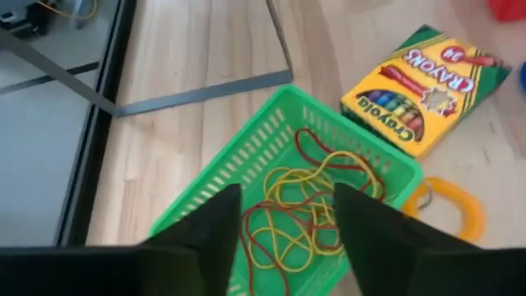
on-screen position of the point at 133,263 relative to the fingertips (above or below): Below
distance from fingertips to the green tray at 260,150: 112 mm
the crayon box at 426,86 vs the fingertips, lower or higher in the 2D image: Higher
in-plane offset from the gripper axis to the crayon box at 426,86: Right 110 mm, up 33 mm
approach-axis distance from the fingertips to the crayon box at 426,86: 106 mm
